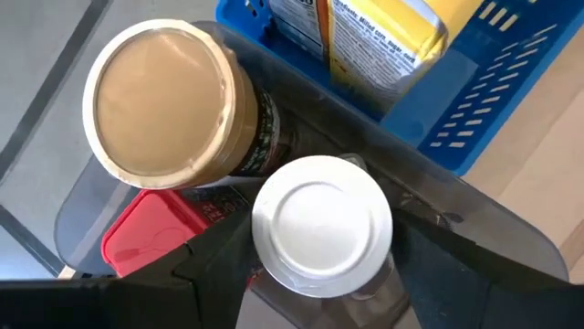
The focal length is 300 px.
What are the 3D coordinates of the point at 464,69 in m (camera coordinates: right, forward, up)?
(0.111, 0.190, 0.063)

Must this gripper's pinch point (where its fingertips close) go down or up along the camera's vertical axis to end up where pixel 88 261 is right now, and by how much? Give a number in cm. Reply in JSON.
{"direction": "down", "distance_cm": 2.7}

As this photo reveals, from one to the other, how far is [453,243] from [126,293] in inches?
2.86

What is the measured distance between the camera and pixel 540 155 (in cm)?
17.8

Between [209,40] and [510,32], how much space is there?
0.172 m

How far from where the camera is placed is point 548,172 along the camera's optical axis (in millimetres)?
176

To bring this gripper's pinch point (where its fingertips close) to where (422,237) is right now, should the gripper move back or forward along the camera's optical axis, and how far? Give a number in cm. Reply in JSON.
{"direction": "back", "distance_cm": 2.8}

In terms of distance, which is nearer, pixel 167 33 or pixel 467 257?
pixel 467 257

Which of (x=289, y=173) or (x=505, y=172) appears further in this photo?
(x=505, y=172)

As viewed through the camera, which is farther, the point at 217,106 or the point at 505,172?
the point at 505,172

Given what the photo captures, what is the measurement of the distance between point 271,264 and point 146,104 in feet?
0.226

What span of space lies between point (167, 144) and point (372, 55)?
0.257 feet

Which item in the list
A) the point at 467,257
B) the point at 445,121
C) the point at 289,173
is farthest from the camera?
the point at 445,121

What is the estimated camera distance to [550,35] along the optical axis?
0.133m

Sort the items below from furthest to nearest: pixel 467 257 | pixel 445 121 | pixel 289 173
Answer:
pixel 445 121, pixel 289 173, pixel 467 257

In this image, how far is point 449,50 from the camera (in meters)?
0.193

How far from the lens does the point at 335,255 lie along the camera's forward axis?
0.282 feet

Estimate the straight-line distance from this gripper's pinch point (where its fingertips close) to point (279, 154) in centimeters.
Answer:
6.7

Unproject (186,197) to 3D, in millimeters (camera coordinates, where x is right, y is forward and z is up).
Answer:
(-50, 136, -14)

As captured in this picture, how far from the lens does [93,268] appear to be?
14.5cm

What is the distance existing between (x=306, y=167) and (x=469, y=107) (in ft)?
0.399

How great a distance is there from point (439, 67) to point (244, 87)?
0.488 ft

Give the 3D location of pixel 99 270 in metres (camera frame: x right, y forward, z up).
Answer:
(-0.097, 0.145, -0.051)

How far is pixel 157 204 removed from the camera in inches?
5.13

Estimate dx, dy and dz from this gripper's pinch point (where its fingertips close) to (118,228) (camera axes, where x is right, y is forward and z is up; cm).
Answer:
(-9.0, 2.4, -0.9)

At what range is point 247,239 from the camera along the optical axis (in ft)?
0.305

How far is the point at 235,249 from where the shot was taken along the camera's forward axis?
82mm
